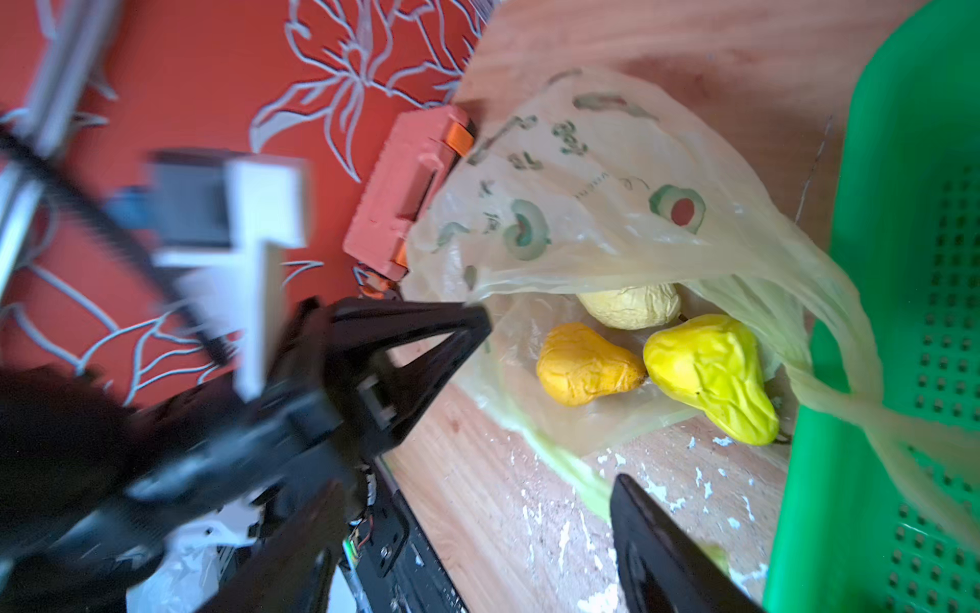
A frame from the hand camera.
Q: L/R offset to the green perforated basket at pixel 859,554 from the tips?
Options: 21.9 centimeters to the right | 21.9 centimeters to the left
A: 21.9 centimeters to the right
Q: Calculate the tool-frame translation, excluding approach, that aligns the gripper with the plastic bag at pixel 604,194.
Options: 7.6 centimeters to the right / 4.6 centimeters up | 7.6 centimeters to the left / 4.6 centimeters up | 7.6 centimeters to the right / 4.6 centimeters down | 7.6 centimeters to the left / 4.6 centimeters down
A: 7.6 centimeters to the right / 4.6 centimeters up
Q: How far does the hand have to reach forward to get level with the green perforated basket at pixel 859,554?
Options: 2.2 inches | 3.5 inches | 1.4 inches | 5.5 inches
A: 2.2 inches
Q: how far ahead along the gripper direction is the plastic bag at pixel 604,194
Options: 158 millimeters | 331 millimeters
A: 158 millimeters
